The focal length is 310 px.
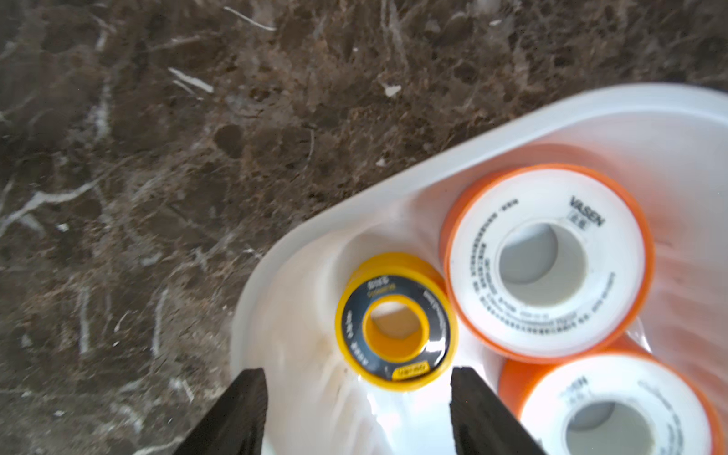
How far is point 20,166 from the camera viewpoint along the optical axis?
0.580ft

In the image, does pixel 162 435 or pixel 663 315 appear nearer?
pixel 663 315

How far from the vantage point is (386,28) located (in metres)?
0.135

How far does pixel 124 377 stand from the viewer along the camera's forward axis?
7.57 inches

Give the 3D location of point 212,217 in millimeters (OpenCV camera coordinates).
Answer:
(-83, -5, 164)

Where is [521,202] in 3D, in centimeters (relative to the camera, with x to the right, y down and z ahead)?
(5.8, -0.9, 11.5)

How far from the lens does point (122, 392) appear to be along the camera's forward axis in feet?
0.638

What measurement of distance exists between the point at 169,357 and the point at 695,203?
0.828ft

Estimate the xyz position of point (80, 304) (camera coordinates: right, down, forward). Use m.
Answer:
(-0.176, 0.044, 0.188)

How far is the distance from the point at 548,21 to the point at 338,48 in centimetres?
9.1

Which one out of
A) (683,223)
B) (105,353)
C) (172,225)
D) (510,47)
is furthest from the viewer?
(105,353)

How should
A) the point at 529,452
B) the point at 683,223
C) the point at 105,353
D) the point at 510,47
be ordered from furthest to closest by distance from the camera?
the point at 105,353 → the point at 510,47 → the point at 683,223 → the point at 529,452

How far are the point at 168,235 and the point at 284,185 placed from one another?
75mm

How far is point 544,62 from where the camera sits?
12.9 cm

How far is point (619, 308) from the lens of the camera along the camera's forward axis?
117 millimetres

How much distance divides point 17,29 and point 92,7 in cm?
5.2

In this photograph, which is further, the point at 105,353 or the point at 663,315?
the point at 105,353

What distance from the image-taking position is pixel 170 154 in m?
0.161

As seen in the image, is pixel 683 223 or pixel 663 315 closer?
pixel 683 223

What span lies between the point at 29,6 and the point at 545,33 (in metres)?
0.266

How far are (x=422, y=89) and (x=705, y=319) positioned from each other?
0.437 ft

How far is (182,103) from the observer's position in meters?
0.155

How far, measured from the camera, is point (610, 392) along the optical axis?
0.124 metres
